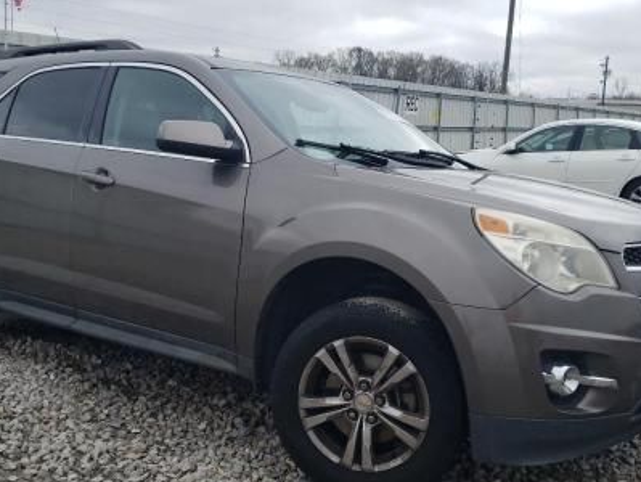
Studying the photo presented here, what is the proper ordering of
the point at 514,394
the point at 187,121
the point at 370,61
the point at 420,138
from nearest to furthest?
the point at 514,394 → the point at 187,121 → the point at 420,138 → the point at 370,61

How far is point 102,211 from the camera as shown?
361 centimetres

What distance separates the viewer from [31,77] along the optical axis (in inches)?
170

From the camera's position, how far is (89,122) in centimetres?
389

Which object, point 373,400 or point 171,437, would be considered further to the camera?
point 171,437

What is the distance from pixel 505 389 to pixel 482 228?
57cm

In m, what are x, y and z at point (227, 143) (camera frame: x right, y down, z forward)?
(-0.40, -0.42, 3.23)

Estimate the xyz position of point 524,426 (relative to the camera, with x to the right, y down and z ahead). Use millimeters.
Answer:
(707, 644, 2620)

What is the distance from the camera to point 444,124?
1900 centimetres

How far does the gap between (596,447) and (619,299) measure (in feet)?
1.74

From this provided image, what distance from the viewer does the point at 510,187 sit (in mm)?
3283

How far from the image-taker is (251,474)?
312cm

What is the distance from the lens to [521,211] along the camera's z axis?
9.15 ft

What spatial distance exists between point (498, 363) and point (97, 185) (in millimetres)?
2114

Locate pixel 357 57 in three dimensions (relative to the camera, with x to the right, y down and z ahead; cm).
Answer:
(271, -1358, 5583)

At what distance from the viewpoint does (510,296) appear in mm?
2610

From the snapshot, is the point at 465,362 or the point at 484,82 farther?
the point at 484,82

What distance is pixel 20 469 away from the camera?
3.11 meters

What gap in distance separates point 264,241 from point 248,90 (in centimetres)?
86

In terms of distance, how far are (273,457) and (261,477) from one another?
0.61 ft

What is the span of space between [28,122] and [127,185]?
107cm

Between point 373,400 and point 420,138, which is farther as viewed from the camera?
point 420,138

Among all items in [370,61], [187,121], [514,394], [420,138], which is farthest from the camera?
[370,61]
